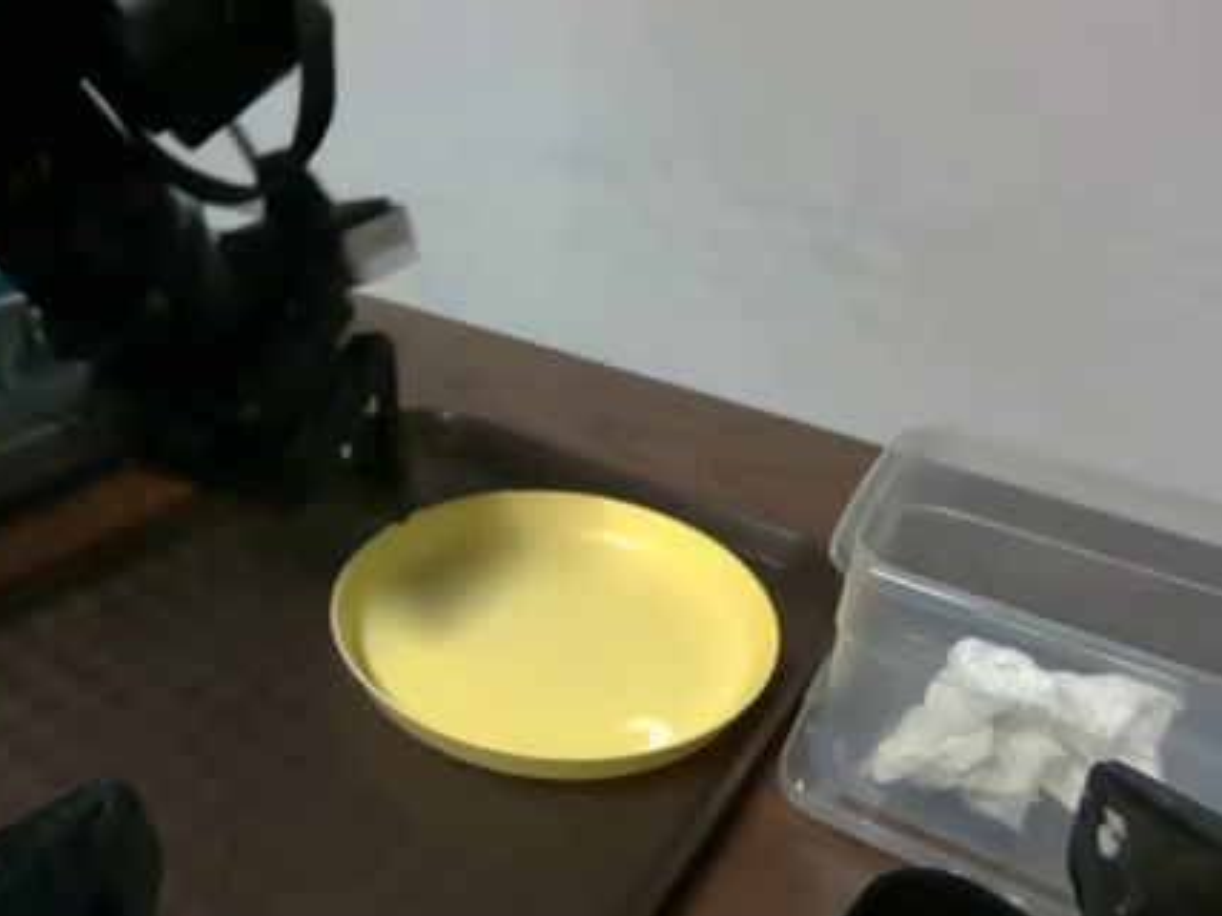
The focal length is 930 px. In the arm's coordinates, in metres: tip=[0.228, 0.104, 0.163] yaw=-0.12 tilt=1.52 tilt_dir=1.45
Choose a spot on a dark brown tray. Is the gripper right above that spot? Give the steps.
Dark brown tray: pixel (410, 891)
Spot straight below the gripper: below the image
Gap right in the image ≈ -0.047 m
Gap up in the image ≈ 0.130 m
Image right, in the arm's axes = (cos(yaw), sin(yaw)) = (cos(-0.12), sin(-0.12)) = (0.993, -0.120)
Image up, in the arm's axes = (-sin(yaw), cos(yaw)) = (0.120, 0.993)
Move = gap right × image right + gap up × image up = -0.047 × (0.993, -0.120) + 0.130 × (0.120, 0.993) = (-0.031, 0.135) m
New position = tip + move = (0.228, 0.104) + (-0.031, 0.135) = (0.197, 0.239) m
Length of the move = √((-0.031)² + 0.135²) = 0.139 m
Lined up (within 0.02 m)? 0.139 ≥ 0.02, so no
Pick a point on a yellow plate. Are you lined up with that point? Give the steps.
Yellow plate: pixel (550, 619)
Spot straight below the gripper: below the image
Gap right in the image ≈ -0.010 m
Gap up in the image ≈ 0.271 m
Image right, in the arm's axes = (cos(yaw), sin(yaw)) = (cos(-0.12), sin(-0.12)) = (0.993, -0.120)
Image up, in the arm's axes = (-sin(yaw), cos(yaw)) = (0.120, 0.993)
Move = gap right × image right + gap up × image up = -0.010 × (0.993, -0.120) + 0.271 × (0.120, 0.993) = (0.023, 0.270) m
New position = tip + move = (0.228, 0.104) + (0.023, 0.270) = (0.251, 0.374) m
Length of the move = √(0.023² + 0.270²) = 0.271 m
Lined up (within 0.02 m)? 0.271 ≥ 0.02, so no
